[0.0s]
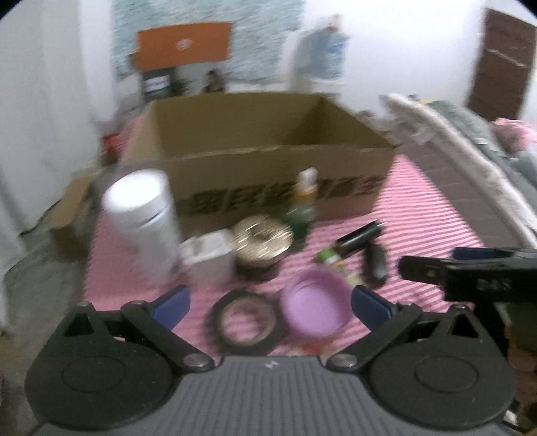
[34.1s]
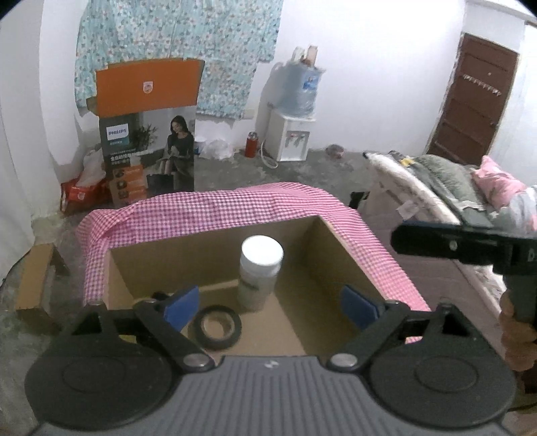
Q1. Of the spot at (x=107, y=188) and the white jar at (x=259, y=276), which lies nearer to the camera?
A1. white jar at (x=259, y=276)

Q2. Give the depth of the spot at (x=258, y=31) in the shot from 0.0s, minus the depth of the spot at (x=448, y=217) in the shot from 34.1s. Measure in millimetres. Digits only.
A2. 824

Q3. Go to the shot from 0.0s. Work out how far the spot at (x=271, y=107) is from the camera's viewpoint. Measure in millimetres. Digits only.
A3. 401

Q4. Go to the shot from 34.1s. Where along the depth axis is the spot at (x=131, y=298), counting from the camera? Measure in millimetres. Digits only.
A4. 310

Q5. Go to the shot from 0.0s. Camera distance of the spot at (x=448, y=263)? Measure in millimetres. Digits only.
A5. 128

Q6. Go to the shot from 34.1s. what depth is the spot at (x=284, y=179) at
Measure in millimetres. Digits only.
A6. 1629

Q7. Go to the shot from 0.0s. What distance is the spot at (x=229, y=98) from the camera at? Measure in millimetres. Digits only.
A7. 369

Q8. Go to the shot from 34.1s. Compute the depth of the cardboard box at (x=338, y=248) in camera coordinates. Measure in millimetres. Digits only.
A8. 344

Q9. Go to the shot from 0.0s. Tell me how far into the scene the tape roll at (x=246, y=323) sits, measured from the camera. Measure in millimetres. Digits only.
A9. 215

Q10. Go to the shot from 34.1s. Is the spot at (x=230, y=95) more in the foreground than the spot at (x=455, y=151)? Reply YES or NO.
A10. YES

